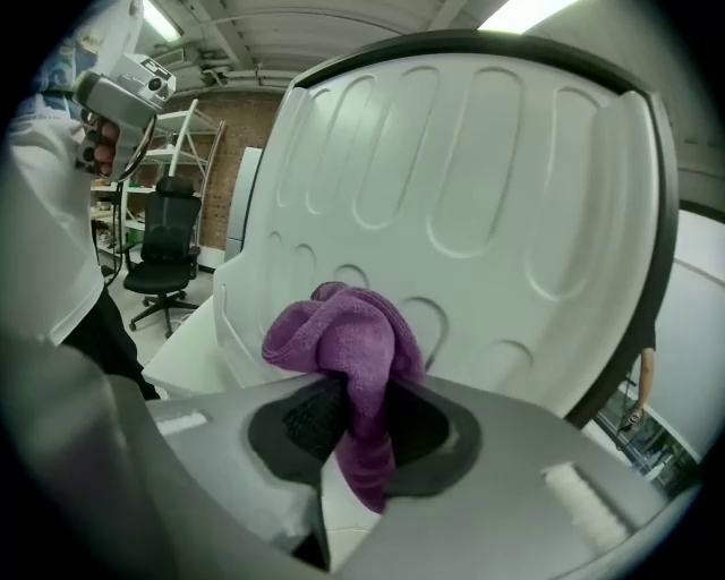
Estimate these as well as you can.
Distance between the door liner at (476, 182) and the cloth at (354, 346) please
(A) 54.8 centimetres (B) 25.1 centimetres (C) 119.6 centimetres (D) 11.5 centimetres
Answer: D
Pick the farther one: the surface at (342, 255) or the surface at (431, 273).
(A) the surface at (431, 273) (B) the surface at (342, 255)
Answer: B
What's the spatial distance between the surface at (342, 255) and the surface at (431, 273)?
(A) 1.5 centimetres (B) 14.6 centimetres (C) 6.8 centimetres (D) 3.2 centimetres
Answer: C
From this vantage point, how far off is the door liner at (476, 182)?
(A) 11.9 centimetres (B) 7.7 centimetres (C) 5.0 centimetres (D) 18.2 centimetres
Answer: B
